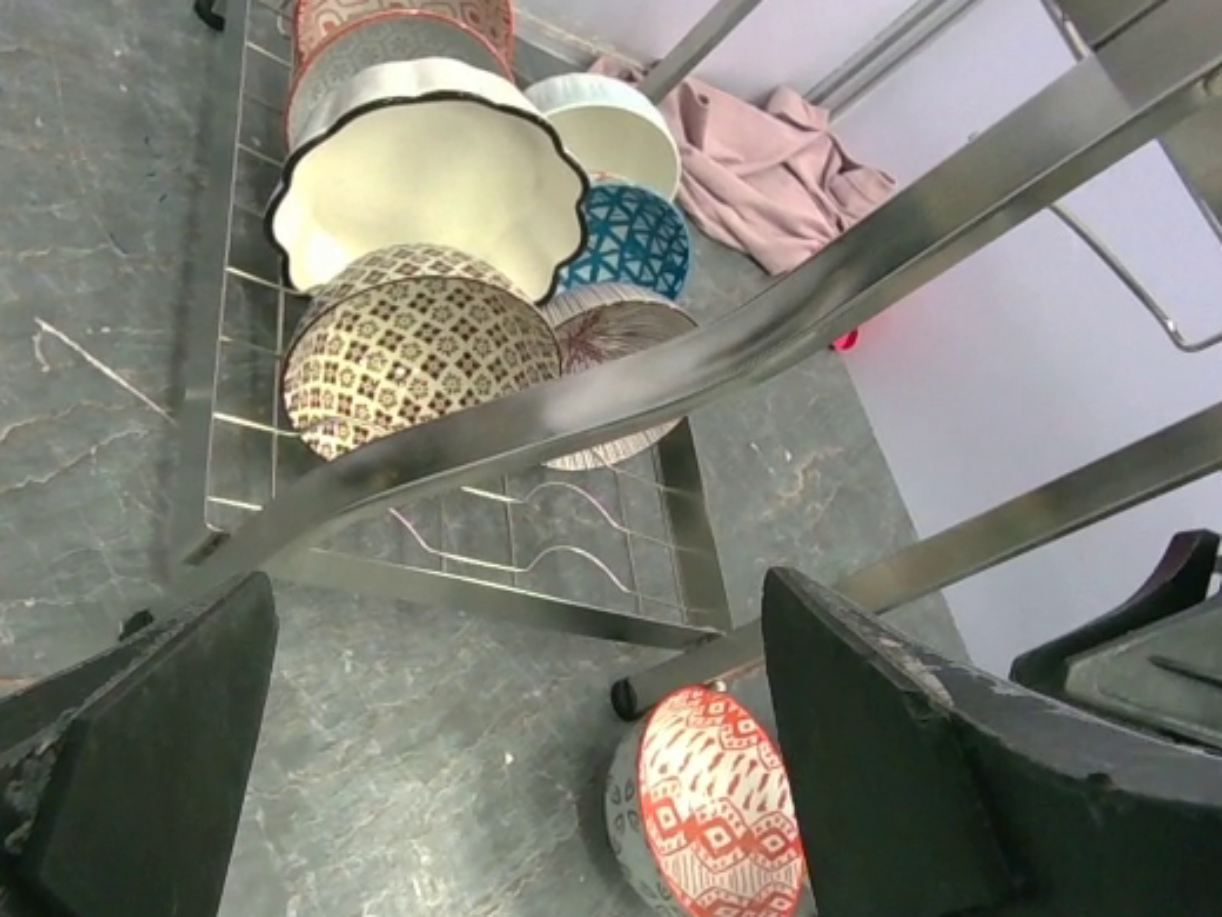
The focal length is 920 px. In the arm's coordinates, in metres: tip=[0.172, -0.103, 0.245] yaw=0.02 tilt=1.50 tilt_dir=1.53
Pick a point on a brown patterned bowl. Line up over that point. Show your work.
Brown patterned bowl: at (417, 332)
Spot straight below the gripper: (64, 849)
Offset right in the picture ~ 0.059 m
Offset up in the picture ~ 0.190 m
Picture right, in the arm's axes = (cos(yaw), sin(yaw)) = (cos(0.02), sin(0.02)) = (1.000, 0.020)
Picture up, in the arm's axes = (-sin(yaw), cos(yaw)) = (-0.020, 1.000)
Move = offset right * picture right + offset up * picture up = 0.059 * (1.000, 0.020) + 0.190 * (-0.020, 1.000) = (0.055, 0.191) m
New position = tip + move = (0.172, -0.103) + (0.055, 0.191) = (0.227, 0.088) m
Length of the move = sqrt(0.055**2 + 0.191**2) = 0.199 m
Lined up to begin with (within 0.02 m)? 0.199 >= 0.02, so no
